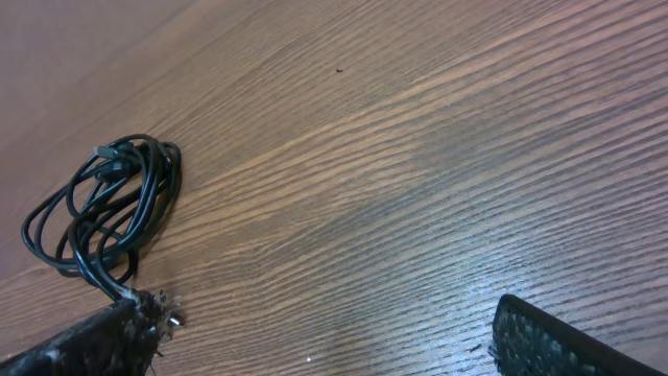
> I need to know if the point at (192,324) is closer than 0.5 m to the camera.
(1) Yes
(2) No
1
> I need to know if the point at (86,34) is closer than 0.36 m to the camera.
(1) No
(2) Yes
1
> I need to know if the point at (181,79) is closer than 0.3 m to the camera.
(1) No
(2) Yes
1
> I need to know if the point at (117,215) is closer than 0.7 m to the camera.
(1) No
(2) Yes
2
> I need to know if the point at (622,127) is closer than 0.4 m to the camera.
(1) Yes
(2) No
1
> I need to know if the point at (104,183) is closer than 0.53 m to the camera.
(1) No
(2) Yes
2
